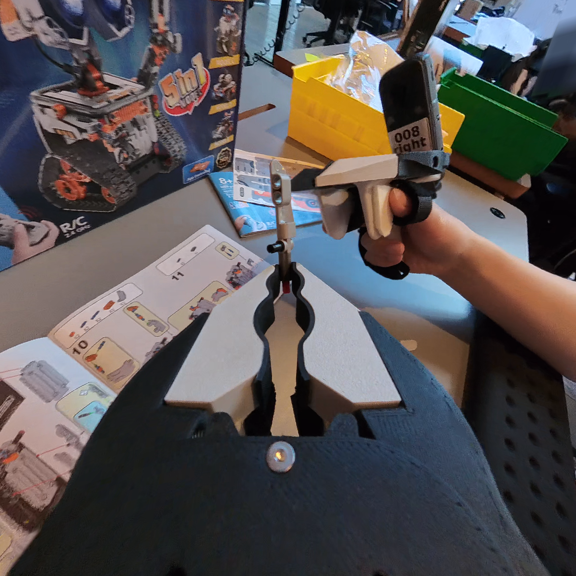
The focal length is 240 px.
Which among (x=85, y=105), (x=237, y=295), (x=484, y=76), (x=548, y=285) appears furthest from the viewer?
(x=484, y=76)

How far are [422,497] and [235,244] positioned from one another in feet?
0.910

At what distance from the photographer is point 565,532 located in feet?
0.609

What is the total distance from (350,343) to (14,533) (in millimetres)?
210

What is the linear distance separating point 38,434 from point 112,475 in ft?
0.529

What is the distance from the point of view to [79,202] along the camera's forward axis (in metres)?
0.226

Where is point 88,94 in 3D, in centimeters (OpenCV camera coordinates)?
(-15.0, -14.6, 18.2)

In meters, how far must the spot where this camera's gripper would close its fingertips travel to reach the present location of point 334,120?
0.376

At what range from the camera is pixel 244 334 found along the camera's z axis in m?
0.085

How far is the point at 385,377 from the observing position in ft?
0.230

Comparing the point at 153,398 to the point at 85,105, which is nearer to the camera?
the point at 153,398

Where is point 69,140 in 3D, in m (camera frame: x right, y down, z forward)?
(-0.172, -0.116, 0.190)

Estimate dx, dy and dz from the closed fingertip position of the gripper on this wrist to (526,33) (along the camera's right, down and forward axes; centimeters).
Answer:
(106.5, -112.6, 92.8)

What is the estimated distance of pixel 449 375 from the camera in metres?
0.262

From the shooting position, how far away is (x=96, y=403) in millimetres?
169

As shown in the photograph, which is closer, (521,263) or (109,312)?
(109,312)

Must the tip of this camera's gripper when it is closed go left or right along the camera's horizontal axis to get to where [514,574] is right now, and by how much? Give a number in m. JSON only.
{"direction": "right", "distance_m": 0.036}

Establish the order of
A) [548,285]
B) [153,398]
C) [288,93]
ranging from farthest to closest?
[288,93] → [548,285] → [153,398]

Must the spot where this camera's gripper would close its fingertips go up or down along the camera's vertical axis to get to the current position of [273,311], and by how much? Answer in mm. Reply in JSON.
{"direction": "down", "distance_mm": 25}

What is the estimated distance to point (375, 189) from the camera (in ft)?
0.572

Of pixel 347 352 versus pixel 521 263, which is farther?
pixel 521 263

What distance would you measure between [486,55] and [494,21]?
1.018ft

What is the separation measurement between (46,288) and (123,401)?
0.226 m

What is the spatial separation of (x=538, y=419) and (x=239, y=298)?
1.043 feet

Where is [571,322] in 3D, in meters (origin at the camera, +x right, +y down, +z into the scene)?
(0.289, 0.035, 0.246)

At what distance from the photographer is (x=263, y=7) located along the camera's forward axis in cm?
388.7

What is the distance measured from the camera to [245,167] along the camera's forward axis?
14.78 inches
